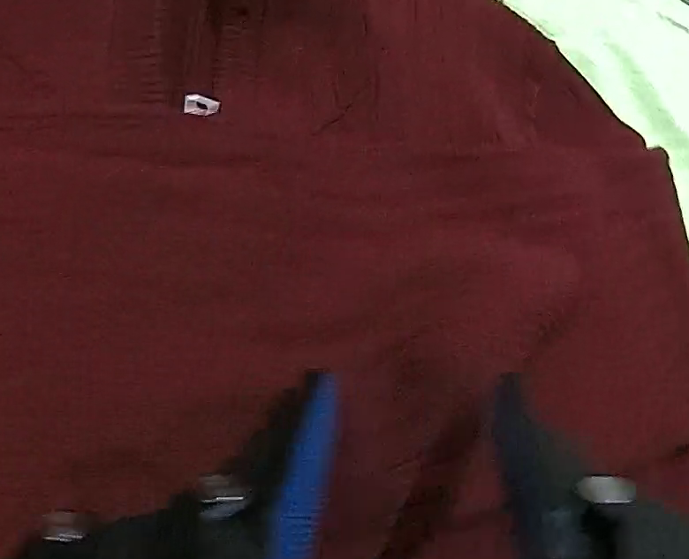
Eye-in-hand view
The spot at pixel (x=374, y=231) and the spot at pixel (x=221, y=292): which of them is farther from the lens?
A: the spot at pixel (x=374, y=231) B: the spot at pixel (x=221, y=292)
A: the spot at pixel (x=374, y=231)

The sweater at (x=116, y=200) is how far from the camera?
A: 12.3 centimeters B: 21.9 centimeters
A: 12.3 centimeters

What is the depth value of the spot at pixel (x=30, y=510)?
A: 9.0 centimeters B: 6.4 centimeters C: 4.5 centimeters
A: 9.0 centimeters

Let me know the depth of the spot at pixel (x=230, y=555).
A: 1.4 centimeters B: 3.9 centimeters C: 2.3 centimeters D: 6.5 centimeters
D: 6.5 centimeters

Quick sanity check: the spot at pixel (x=336, y=285) more than 23 centimeters out from the camera?
A: Yes B: No
B: No

How far back from the lens is the spot at pixel (x=580, y=296)?
A: 17.4 centimeters B: 28.5 centimeters
A: 17.4 centimeters

How far is the spot at pixel (x=644, y=384) from where the picture was taken?
A: 27.3 centimeters B: 17.1 centimeters
B: 17.1 centimeters

